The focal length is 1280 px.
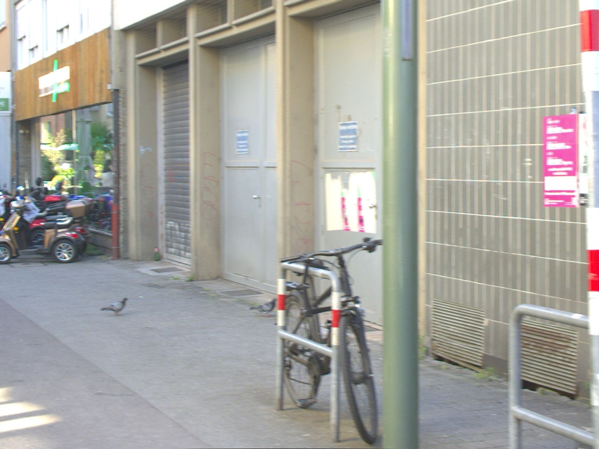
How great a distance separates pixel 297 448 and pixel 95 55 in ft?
55.3

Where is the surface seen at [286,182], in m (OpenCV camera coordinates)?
(-0.13, -0.45, 13.69)

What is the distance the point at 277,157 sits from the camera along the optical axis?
15357 mm

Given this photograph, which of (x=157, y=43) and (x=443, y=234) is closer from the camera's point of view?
(x=443, y=234)

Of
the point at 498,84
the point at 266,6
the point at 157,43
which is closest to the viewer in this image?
the point at 498,84

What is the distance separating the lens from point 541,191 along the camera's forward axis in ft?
28.5

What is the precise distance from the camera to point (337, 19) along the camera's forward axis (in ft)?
43.6

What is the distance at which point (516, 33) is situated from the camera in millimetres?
8952

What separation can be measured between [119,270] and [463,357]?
10.2m

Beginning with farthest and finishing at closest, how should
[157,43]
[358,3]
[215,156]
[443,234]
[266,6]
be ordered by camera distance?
[157,43] → [215,156] → [266,6] → [358,3] → [443,234]

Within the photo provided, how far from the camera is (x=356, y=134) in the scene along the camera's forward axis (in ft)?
42.5

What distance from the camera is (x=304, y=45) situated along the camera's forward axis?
44.6ft

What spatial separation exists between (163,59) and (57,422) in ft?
38.4

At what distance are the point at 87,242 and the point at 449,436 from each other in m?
14.0

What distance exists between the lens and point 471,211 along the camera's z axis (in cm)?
971

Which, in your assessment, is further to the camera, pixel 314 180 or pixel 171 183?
pixel 171 183

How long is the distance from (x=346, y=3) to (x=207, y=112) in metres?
5.04

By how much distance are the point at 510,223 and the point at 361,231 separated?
3902 millimetres

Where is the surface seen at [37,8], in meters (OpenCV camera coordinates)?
(-6.12, -5.02, 29.93)

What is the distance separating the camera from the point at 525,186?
887 centimetres

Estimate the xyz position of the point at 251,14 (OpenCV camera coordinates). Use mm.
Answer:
(-578, -2480, 15243)

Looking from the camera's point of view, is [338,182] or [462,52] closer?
[462,52]

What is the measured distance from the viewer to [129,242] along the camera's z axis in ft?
68.5
